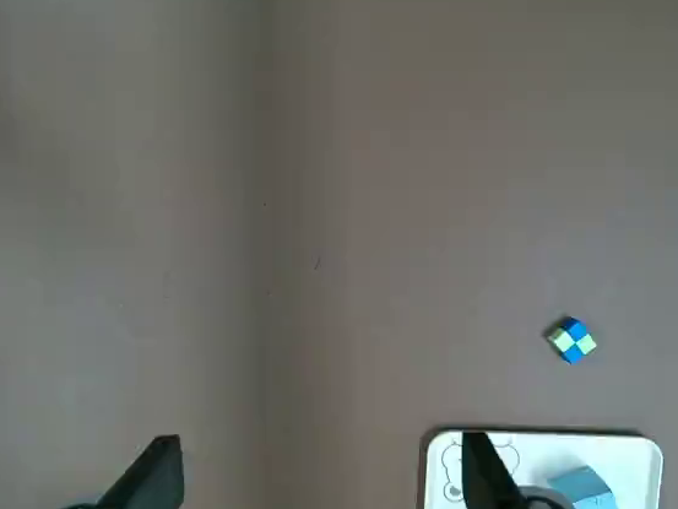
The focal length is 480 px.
Tell me the distance from the viewpoint to the blue block at (580,493).
A: 0.564 m
B: 0.803 m
A
Estimate depth: the spot at (118,313).
A: 0.616 m
B: 0.342 m
A
What's the range from the camera to the spot at (557,385)?
A: 1.110 m
B: 0.603 m
C: 0.178 m
D: 0.328 m
B
Find the depth of the spot at (194,120).
A: 0.597 m
B: 0.352 m
A
In three-dimensional space, how far apart are the blue block at (580,493) and the spot at (49,382)?
A: 1.492 m
B: 0.322 m
C: 0.693 m
D: 3.211 m
C
